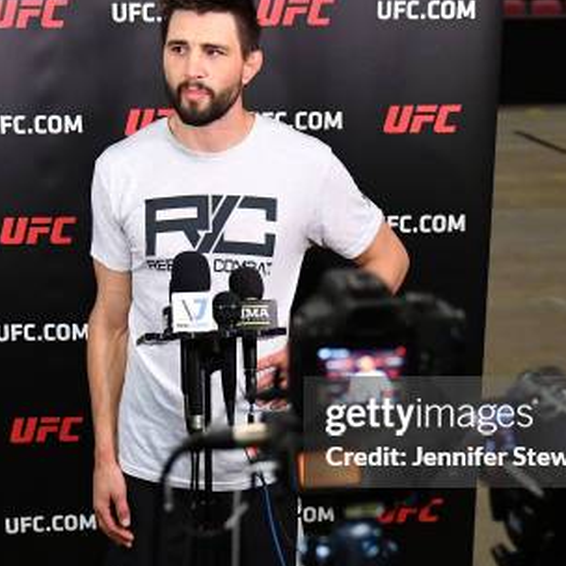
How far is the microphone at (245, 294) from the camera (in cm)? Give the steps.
Edges: (237, 268), (256, 396)
True size across the line of sight ≈ 24.3 cm
Size in pixels = sqrt((256 - 237)^2 + (396 - 268)^2) = 129 px
Focal length ≈ 1110 px
Distance from the camera = focal length * true size / size in pixels = 1110 * 24.3 / 129 = 209.1 cm
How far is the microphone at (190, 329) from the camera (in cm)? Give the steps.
Edges: (191, 251), (190, 431)
True size across the line of sight ≈ 35.0 cm
Size in pixels = sqrt((191 - 190)^2 + (431 - 251)^2) = 180 px
Distance from the camera = focal length * true size / size in pixels = 1110 * 35.0 / 180 = 215.8 cm
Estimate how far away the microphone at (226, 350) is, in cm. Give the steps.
Edges: (228, 291), (228, 425)
True size across the line of sight ≈ 25.5 cm
Size in pixels = 425 - 291 = 134 px
Distance from the camera = focal length * true size / size in pixels = 1110 * 25.5 / 134 = 211.2 cm
